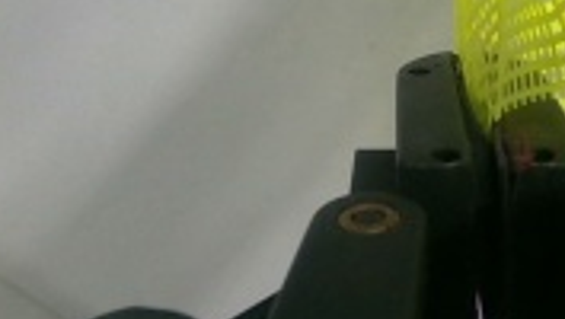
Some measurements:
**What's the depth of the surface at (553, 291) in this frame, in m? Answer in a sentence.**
The distance between the lens and the surface at (553, 291) is 0.082 metres.

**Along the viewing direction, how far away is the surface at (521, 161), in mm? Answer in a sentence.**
From the lens, the surface at (521, 161) is about 82 millimetres away.

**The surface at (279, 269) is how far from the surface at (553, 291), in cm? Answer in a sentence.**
A straight line from the surface at (553, 291) to the surface at (279, 269) would be 7.5 centimetres long.

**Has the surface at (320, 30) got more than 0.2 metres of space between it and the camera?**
nope

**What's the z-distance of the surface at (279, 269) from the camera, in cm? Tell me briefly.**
The depth of the surface at (279, 269) is 14.9 centimetres.

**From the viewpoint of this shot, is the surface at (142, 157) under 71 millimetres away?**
nope

